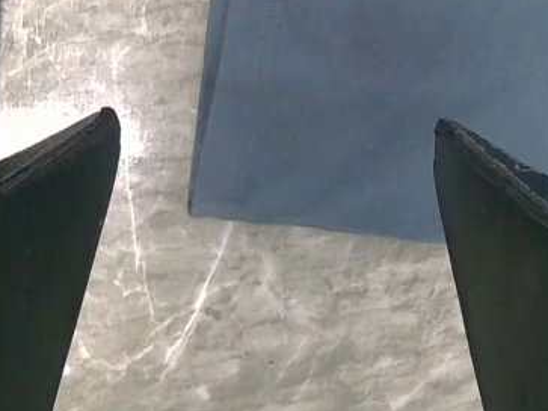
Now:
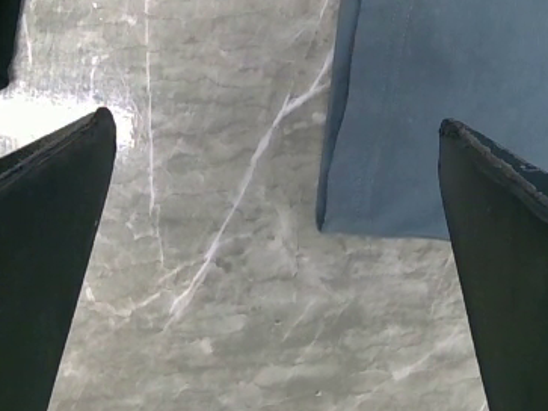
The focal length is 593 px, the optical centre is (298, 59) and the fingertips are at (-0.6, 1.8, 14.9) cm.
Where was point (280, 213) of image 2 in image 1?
[263, 259]
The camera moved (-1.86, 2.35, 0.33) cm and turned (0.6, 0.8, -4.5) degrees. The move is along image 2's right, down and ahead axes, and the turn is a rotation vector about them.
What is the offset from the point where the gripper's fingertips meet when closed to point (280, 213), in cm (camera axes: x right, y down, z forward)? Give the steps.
In image 1: (263, 259)
Lens distortion: small
With the camera's turn undone = (263, 259) rotated by (-0.6, -0.8, 4.5) degrees = (239, 262)
Shift in y = 262 - 213 = 49 px
Pixels from centre = 262 - 59 = 203 px
Depth = (focal length * move down - pixels from centre * move ahead) / shift = (593 * 2.35 - 203 * 0.33) / 49 = (1393.55 - 66.99) / 49 = 1326.56 / 49 = 27.1 cm
Right of the camera = (x - centre x) * depth / focal length = (280 - 298) * 27.1 / 593 = -0.8 cm
Down from the camera = (y - centre y) * depth / focal length = (213 - 59) * 27.1 / 593 = 7.0 cm
From the fingertips = (right, down, depth) - fingertips = (-0.8, 7.0, 27.1) - (-0.6, 1.8, 14.9) = (-0.2, 5.2, 12.2) cm
Would closing now pinch that exact spot? no
